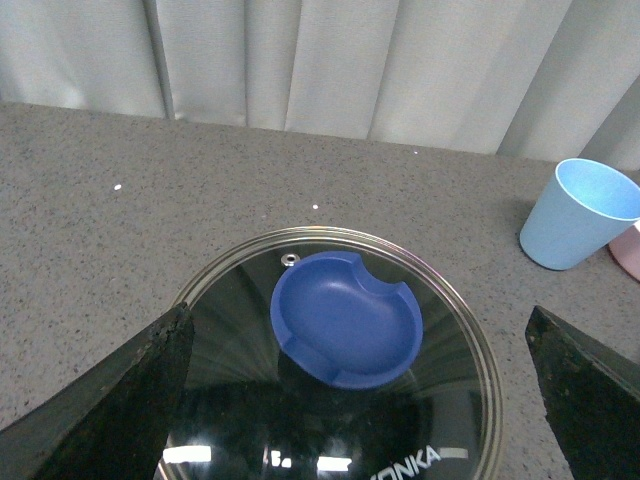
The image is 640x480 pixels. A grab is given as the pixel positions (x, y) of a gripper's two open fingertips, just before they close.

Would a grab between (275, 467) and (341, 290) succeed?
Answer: No

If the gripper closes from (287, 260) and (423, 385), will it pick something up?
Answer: Yes

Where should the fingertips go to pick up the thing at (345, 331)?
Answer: [[253, 294], [420, 383]]

